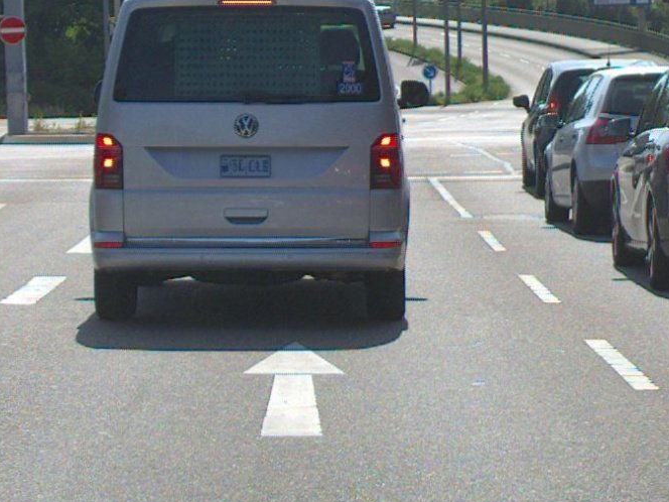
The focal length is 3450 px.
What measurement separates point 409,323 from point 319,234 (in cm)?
91

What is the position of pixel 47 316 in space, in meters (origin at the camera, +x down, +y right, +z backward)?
(0.39, -1.72, -20.83)

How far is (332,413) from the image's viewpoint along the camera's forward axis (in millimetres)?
14944

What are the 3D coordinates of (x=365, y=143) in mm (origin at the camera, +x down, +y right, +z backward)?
(-602, 174, -19554)

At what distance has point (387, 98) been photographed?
19.6 m

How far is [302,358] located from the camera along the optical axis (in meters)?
17.8

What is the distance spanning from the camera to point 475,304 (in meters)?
21.9

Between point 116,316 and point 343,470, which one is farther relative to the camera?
point 116,316

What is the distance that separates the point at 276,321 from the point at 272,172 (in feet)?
4.03

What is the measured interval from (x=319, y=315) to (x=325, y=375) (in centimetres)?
407

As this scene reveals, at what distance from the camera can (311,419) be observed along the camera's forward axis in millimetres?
14732

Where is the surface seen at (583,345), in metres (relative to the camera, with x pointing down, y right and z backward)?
(0.51, 1.35, -18.71)

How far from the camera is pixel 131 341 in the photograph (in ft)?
63.4

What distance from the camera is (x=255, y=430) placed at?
14270 millimetres

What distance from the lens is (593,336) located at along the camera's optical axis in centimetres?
1920

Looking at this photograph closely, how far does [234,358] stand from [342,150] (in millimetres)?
2169

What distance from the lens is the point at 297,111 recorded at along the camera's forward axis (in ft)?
64.1

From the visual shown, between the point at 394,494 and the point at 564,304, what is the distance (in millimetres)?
9808

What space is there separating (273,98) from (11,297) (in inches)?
144
